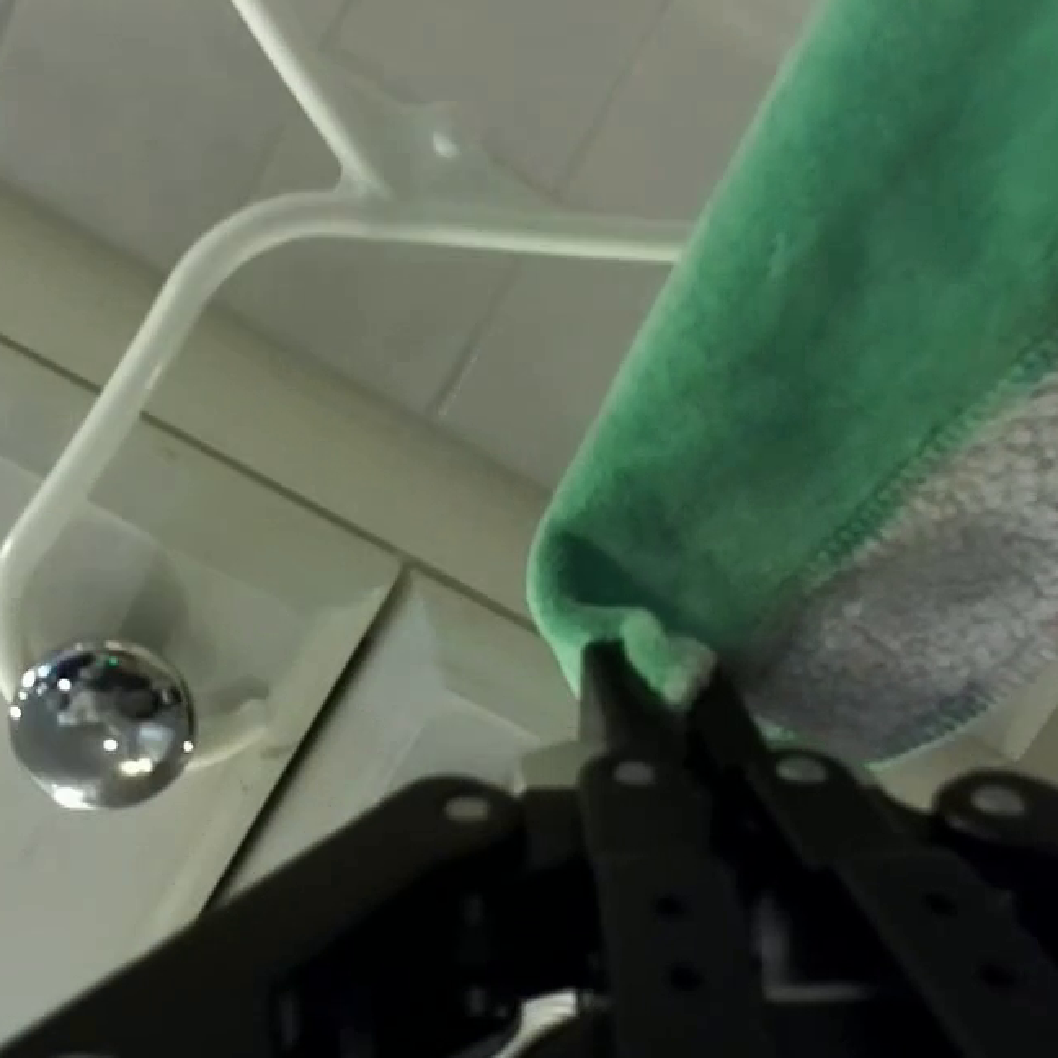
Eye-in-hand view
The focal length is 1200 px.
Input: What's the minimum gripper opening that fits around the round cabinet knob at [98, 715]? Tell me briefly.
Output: Somewhere near 3.1 centimetres.
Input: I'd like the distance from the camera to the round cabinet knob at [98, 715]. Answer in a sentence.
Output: It's roughly 21.0 centimetres from the lens.
